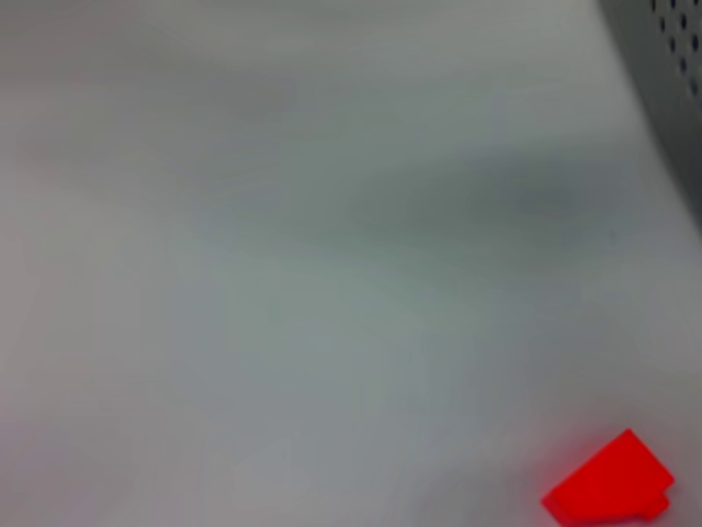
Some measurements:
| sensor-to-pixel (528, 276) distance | 248 millimeters. |
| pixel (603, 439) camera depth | 218 millimeters. |
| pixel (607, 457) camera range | 205 millimeters. |
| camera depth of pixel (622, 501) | 200 millimeters. |
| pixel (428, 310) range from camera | 242 millimeters. |
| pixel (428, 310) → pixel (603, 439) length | 72 millimeters. |
